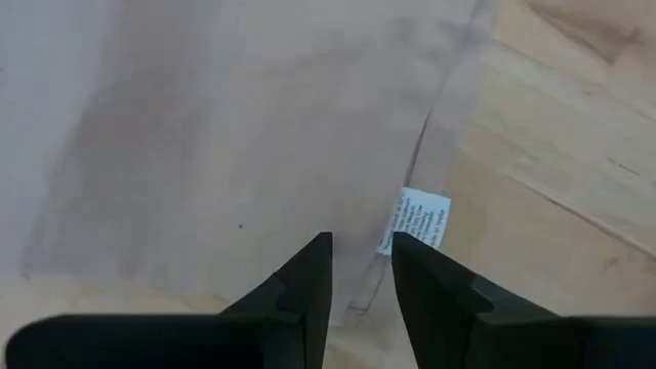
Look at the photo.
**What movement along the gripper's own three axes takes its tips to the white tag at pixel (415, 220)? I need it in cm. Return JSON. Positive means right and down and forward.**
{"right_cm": 2.2, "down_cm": 0.0, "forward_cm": 1.5}

